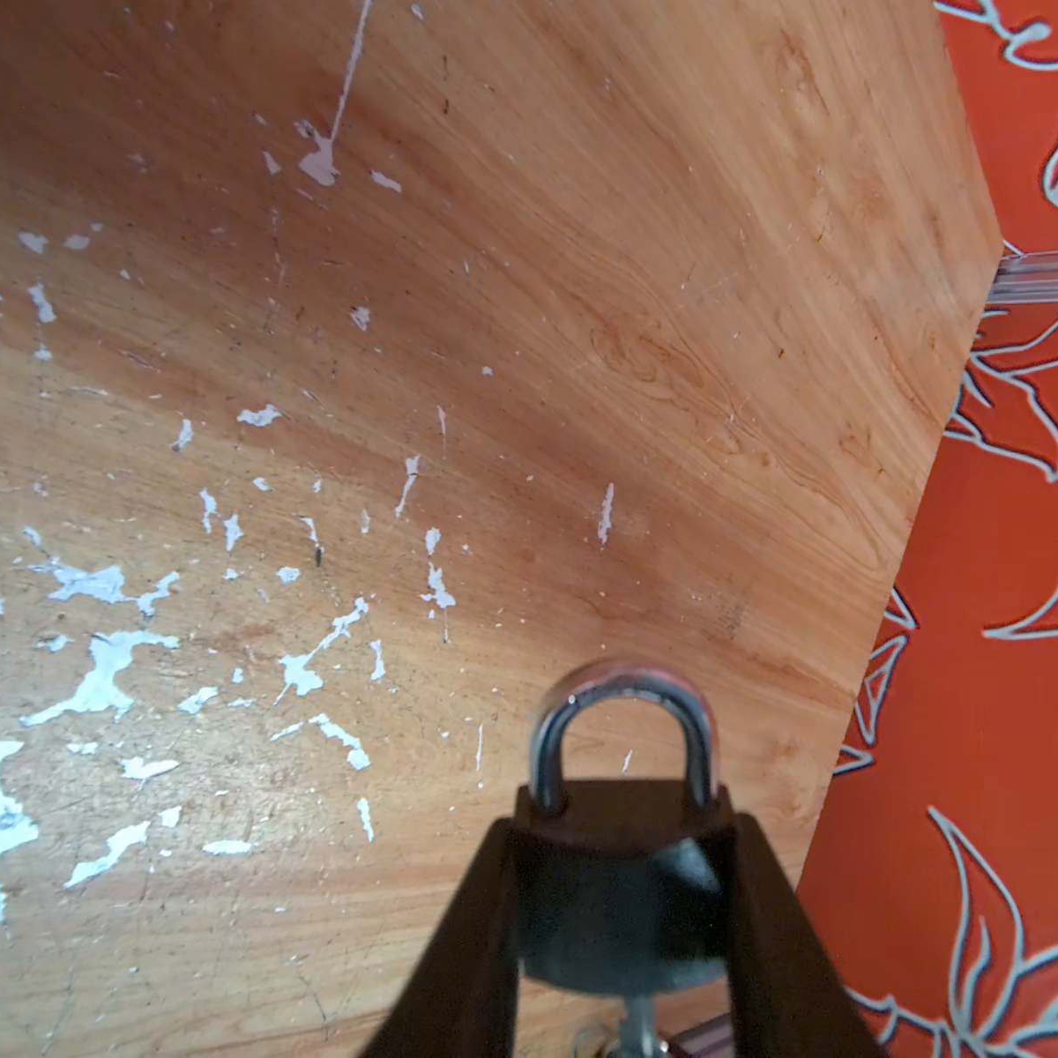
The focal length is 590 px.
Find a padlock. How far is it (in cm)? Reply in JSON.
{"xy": [623, 846], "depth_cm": 8.0}
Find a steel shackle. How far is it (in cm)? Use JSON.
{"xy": [599, 681], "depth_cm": 8.4}
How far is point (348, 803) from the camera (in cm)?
23.1
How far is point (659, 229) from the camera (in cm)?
28.6
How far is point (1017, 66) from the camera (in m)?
0.465
